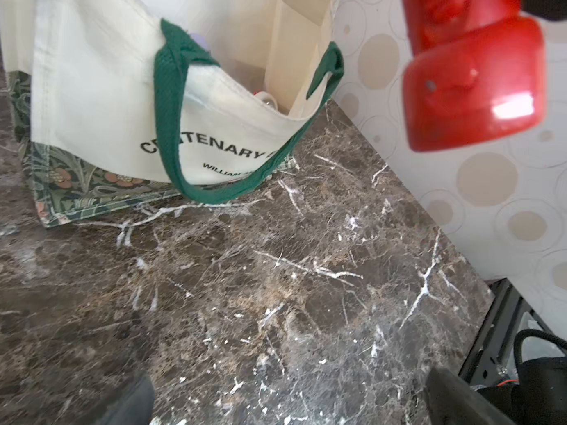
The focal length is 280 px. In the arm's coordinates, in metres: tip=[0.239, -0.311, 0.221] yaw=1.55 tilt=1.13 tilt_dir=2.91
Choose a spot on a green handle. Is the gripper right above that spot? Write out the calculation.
Green handle: pixel (182, 51)
Where the gripper would land: (195, 419)
Error right in the picture ≈ -0.068 m
Error up in the picture ≈ 0.153 m
Picture right, in the arm's axes = (cos(yaw), sin(yaw)) = (cos(1.55), sin(1.55)) = (0.021, 1.000)
Picture up, in the arm's axes = (-sin(yaw), cos(yaw)) = (-1.000, 0.021)
Move = error right · picture right + error up · picture up = -0.068 · (0.021, 1.000) + 0.153 · (-1.000, 0.021) = (-0.154, -0.065) m
Target = tip + move = (0.239, -0.311) + (-0.154, -0.065) = (0.085, -0.376) m
Length of the move = √((-0.154)² + (-0.065)²) = 0.167 m
Lined up (within 0.02 m)? 0.167 ≥ 0.02, so no
